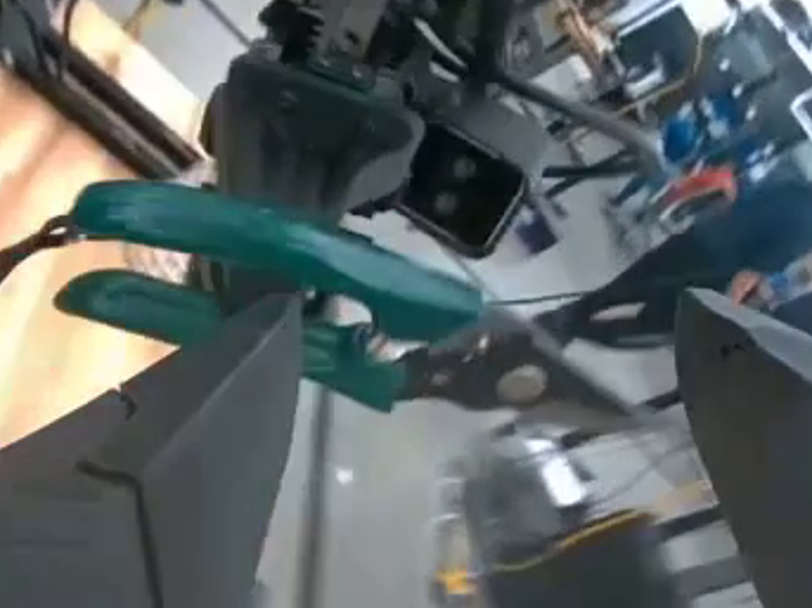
Prompt: If the hand keeps moving straight where it points, how far until the fingertips are level with the shears located at (285, 263), in inches? Leave out the unit.
Response: 2.5

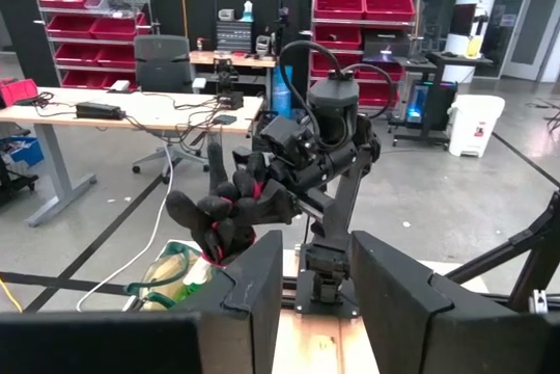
Prompt: If the hand keeps moving straight where it points, how far until the fingertips are level with the glove located at (229, 208), in inches? Leave out the unit.
Response: 9.7

